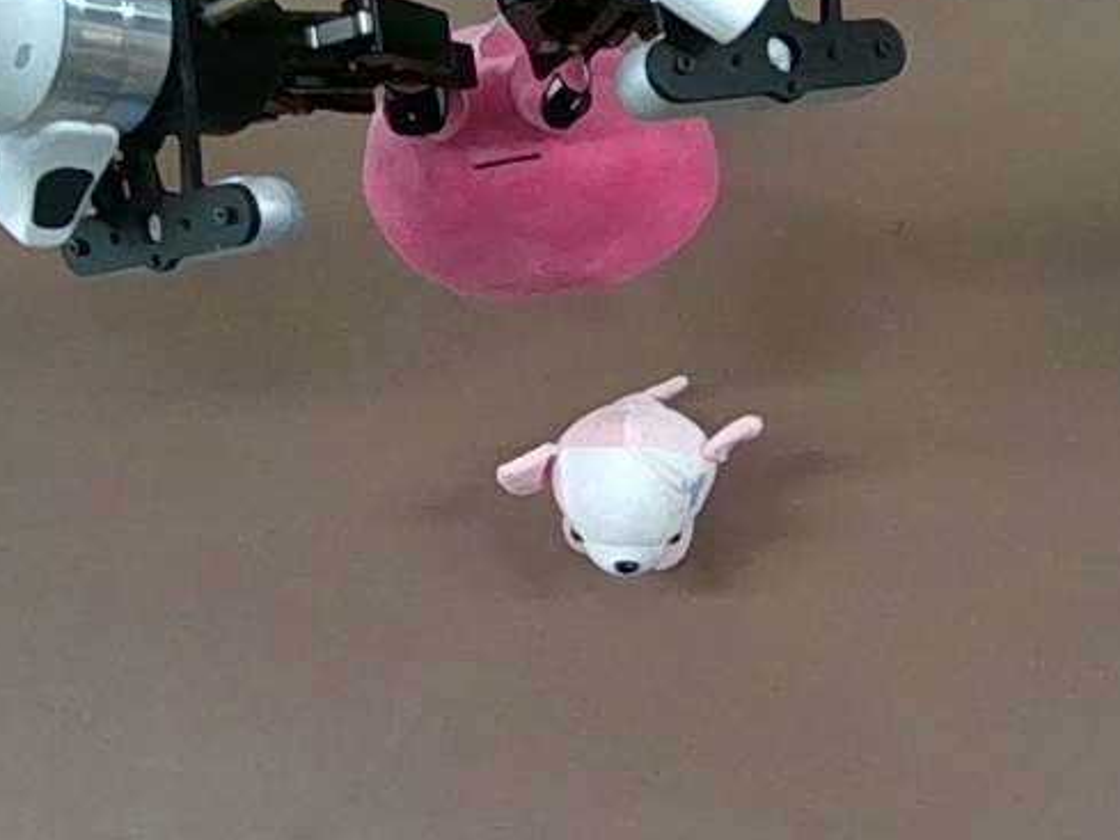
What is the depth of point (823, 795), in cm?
104.1
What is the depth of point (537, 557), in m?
1.106
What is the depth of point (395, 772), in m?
1.055
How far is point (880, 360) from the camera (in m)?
1.156
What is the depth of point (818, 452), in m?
1.132
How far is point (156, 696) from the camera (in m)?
1.079
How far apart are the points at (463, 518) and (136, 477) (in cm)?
25.1
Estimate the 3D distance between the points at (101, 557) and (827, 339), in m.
0.567
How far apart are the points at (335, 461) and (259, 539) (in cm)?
7.9
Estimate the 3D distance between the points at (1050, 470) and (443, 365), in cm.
46.6
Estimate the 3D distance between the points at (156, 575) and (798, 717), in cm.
48.0
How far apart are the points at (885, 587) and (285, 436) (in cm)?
46.6
